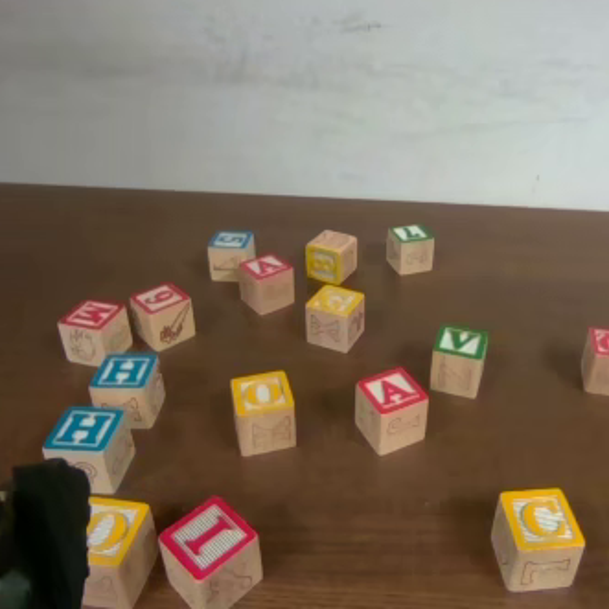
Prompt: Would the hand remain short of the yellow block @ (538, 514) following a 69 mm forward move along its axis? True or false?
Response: true

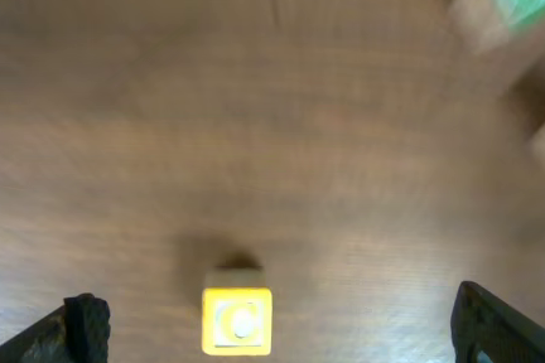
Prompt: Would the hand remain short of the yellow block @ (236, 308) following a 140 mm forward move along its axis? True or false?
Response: false

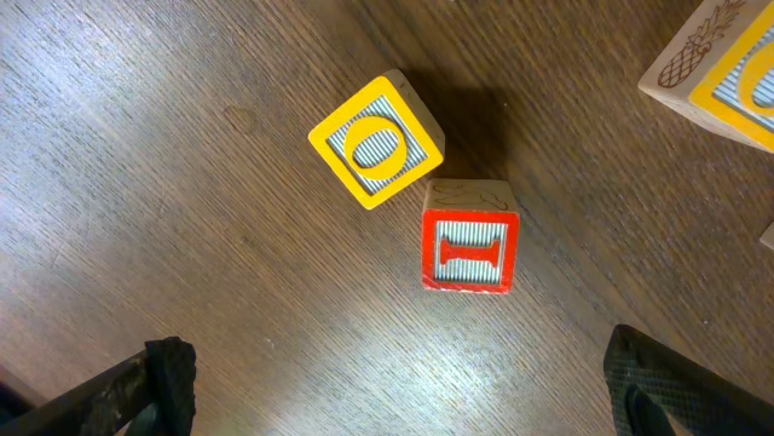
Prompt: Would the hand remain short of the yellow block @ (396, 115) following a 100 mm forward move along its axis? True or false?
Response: false

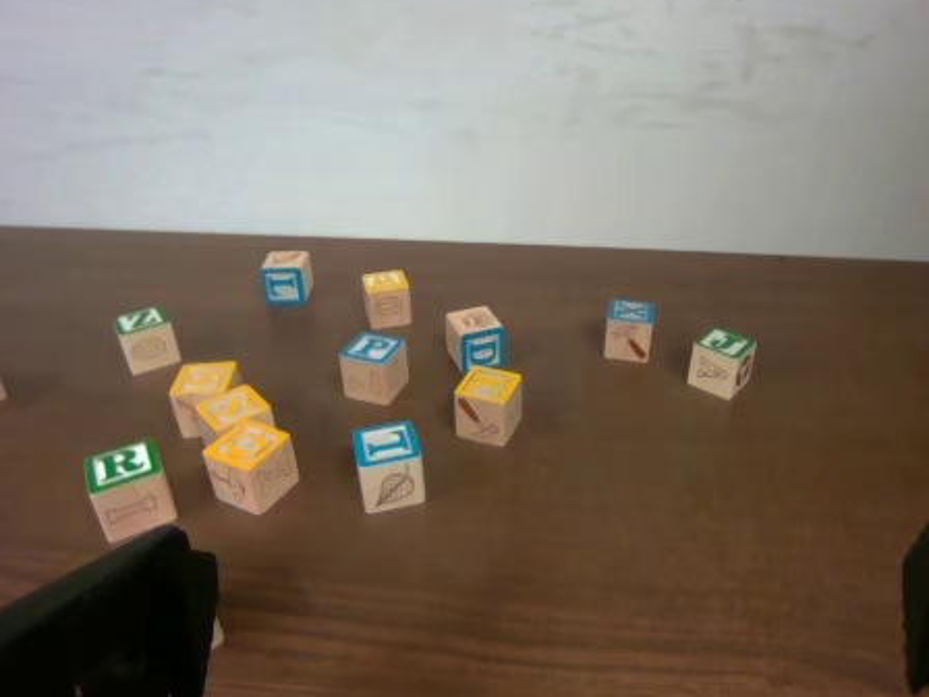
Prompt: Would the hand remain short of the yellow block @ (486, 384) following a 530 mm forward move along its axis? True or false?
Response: false

